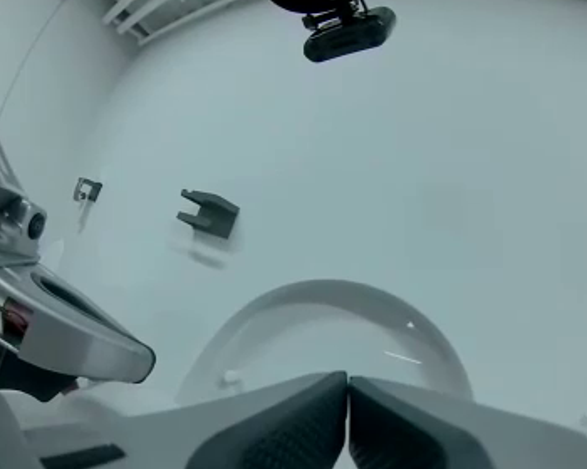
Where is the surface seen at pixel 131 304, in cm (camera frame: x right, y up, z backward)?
(-61.0, -24.7, -87.5)

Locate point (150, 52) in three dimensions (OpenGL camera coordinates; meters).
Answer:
(-1.358, 1.631, -1.959)

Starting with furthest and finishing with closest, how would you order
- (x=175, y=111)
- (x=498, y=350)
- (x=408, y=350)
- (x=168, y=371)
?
1. (x=175, y=111)
2. (x=168, y=371)
3. (x=498, y=350)
4. (x=408, y=350)

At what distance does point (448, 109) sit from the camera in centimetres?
57.6

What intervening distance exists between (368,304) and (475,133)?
0.564 meters

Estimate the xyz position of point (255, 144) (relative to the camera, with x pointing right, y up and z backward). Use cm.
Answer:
(-13.1, 29.9, -83.8)

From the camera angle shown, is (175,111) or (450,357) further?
(175,111)

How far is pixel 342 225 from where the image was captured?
23.63 inches

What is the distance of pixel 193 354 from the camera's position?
0.678 meters

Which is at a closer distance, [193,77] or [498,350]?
[498,350]

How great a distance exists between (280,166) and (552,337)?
80.6cm

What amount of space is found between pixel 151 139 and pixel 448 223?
1365mm

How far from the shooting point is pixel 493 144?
0.489 meters

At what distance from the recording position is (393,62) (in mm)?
720

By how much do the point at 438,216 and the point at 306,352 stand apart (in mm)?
416

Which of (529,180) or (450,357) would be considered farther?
(529,180)

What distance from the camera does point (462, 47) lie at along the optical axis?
0.627 metres

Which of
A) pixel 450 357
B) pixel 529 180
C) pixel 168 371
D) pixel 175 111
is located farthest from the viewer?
pixel 175 111

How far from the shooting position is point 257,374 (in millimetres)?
301

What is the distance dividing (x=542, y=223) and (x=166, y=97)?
1749 millimetres

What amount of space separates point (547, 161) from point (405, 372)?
24.26 inches

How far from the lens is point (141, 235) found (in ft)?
3.174

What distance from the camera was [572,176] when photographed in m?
0.371
